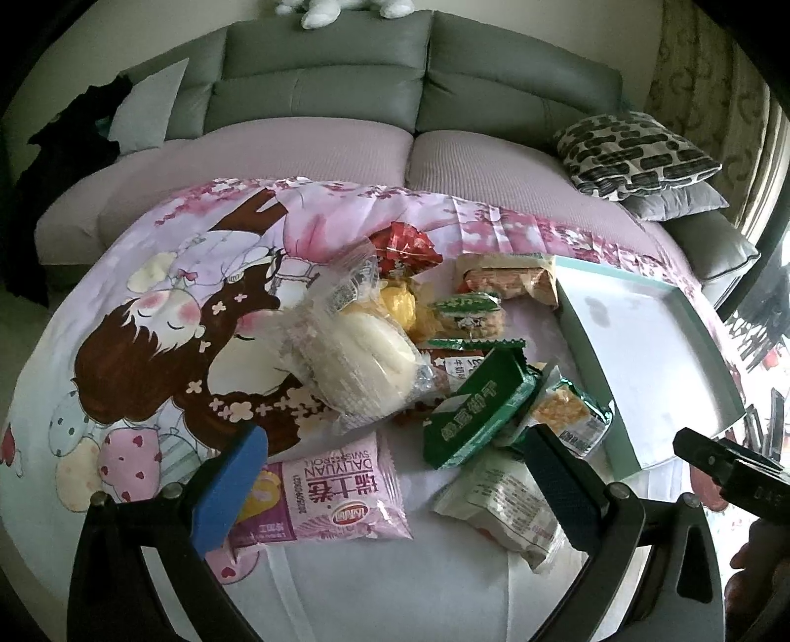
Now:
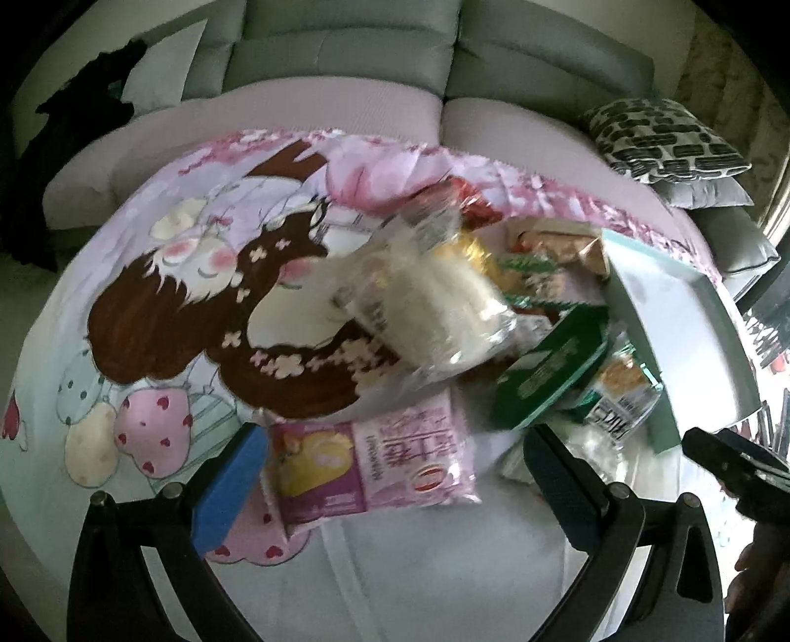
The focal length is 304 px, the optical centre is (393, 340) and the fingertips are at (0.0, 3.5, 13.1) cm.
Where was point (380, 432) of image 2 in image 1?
[304, 472]
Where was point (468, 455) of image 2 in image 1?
[395, 492]
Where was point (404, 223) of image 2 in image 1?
[330, 280]
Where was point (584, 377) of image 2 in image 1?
[517, 415]
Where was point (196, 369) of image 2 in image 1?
[165, 413]
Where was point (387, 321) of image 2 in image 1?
[314, 373]
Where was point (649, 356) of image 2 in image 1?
[601, 384]
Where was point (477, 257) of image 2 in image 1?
[406, 305]
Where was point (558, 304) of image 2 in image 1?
[493, 344]
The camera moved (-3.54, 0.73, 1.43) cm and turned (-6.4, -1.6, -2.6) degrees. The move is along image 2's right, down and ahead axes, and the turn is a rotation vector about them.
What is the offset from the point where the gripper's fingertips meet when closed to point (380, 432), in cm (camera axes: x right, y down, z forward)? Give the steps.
Match in image 1: (304, 472)
Lens distortion: too large to triangulate
Estimated depth: about 12.6 cm
Right of the camera: about -0.6 cm
Down from the camera: about 4.0 cm
From the fingertips = (right, down, depth) - fingertips = (-0.6, 4.0, 12.6) - (0.0, 3.5, 13.1) = (-0.6, 0.5, -0.5) cm
Would the fingertips close on that exact spot? yes
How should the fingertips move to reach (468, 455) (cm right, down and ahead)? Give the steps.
Match in image 1: (395, 492)
Lens distortion: small
Corrected for the turn = (395, 492) rotated by (6.4, 1.6, 2.6) degrees = (397, 452)
Shift in x = 397 - 468 = -71 px
Pixels from centre = 397 - 393 = 4 px
Depth = (focal length * move right - pixels from centre * move ahead) / shift = (304 * (-3.54) - 4 * 1.43) / (-71) = (-1076.16 - 5.72) / (-71) = -1081.88 / (-71) = 15.2 cm
Right of the camera: about 4.0 cm
Down from the camera: about 6.2 cm
From the fingertips = (right, down, depth) - fingertips = (4.0, 6.2, 15.2) - (0.0, 3.5, 13.1) = (4.0, 2.7, 2.1) cm
Would the fingertips close on that exact spot? no
